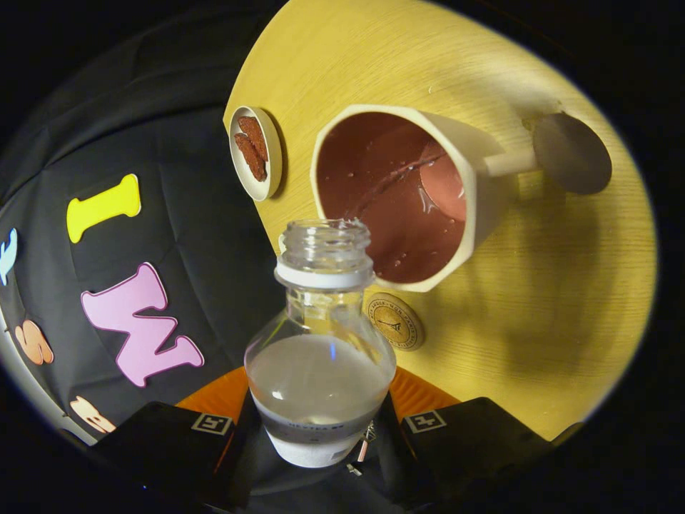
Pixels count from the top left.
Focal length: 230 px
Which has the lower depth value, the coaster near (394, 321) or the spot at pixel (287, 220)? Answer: The coaster near (394, 321).
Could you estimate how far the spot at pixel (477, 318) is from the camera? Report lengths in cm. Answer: Approx. 20.1 centimeters.
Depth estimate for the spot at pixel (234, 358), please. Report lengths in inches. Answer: Approx. 21.7 inches.
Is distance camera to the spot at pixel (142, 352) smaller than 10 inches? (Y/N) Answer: N.
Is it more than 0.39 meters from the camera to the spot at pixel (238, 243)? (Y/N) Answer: Y.
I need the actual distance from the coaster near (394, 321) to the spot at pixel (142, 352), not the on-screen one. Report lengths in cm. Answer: Approx. 67.6 centimeters.
